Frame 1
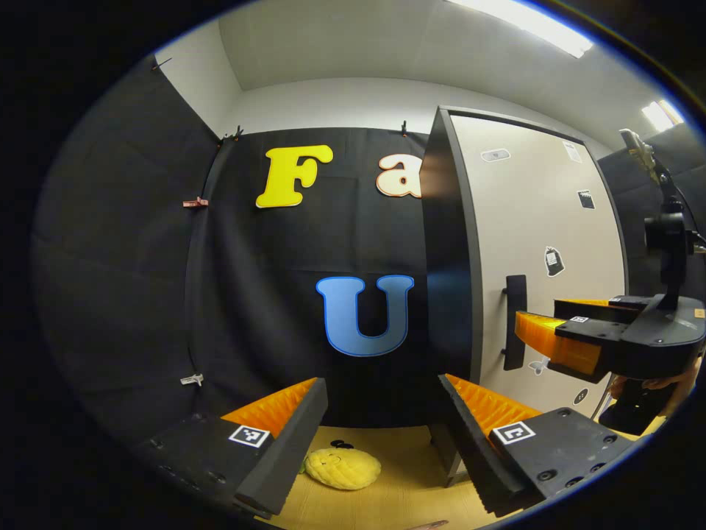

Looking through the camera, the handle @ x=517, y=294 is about 10 inches away.
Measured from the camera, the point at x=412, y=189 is 36 inches away.
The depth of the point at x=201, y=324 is 29 inches.
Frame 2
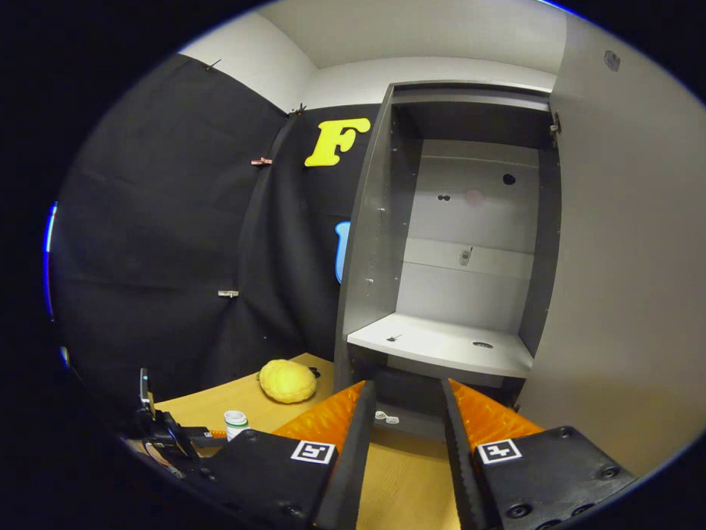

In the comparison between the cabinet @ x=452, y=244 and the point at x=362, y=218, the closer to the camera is the point at x=362, y=218.
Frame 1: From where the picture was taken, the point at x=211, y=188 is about 34 inches away.
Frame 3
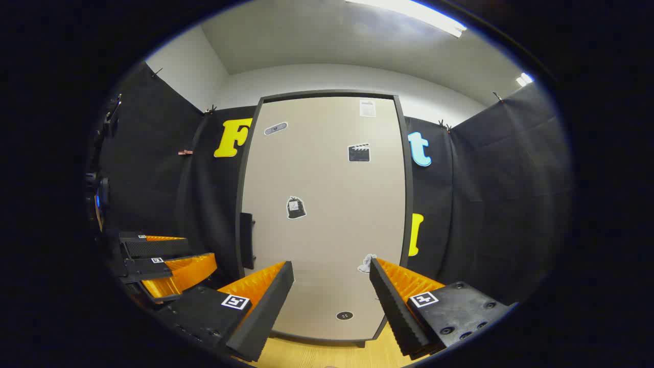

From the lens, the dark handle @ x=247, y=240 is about 12 inches away.
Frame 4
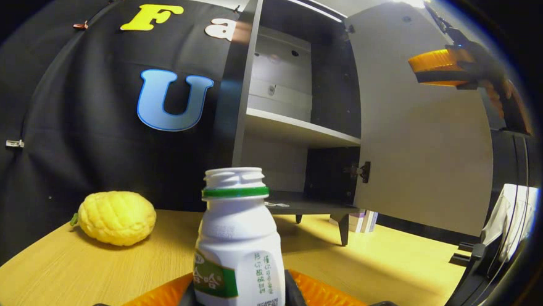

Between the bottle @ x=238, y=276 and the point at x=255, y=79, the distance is 28 inches.
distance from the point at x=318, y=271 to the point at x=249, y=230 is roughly 14 inches
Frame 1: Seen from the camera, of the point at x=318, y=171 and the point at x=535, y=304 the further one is the point at x=318, y=171.
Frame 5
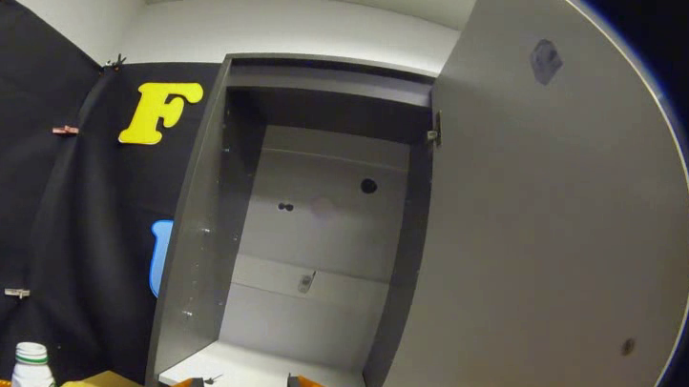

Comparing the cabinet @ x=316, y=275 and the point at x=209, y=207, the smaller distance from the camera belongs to the point at x=209, y=207.
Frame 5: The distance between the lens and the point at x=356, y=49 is 45 inches.
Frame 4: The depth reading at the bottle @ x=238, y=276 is 3 inches.
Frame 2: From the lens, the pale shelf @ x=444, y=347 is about 16 inches away.
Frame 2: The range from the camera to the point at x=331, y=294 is 34 inches.
